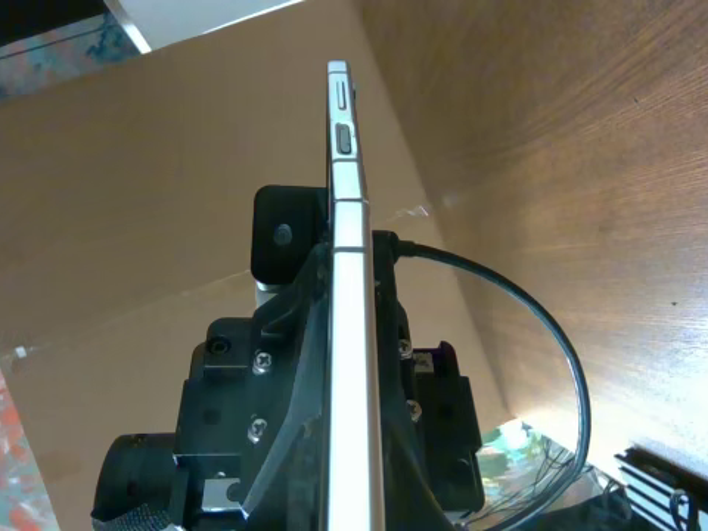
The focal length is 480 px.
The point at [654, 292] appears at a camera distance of 374 millimetres.
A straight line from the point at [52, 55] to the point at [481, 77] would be 2278 millimetres long.
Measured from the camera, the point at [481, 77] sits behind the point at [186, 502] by 362 millimetres.
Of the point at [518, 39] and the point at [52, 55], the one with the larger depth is the point at [52, 55].
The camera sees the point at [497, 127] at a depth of 518 millimetres.
